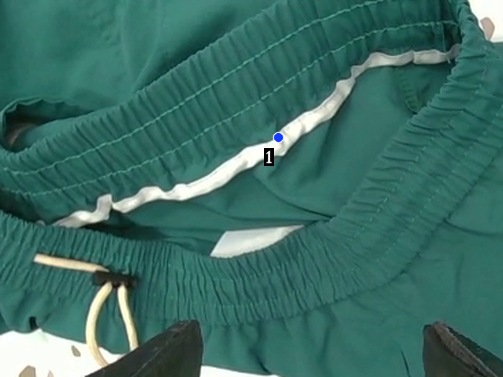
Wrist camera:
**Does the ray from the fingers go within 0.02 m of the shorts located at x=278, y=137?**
no

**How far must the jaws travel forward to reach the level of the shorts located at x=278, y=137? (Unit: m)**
0.137 m

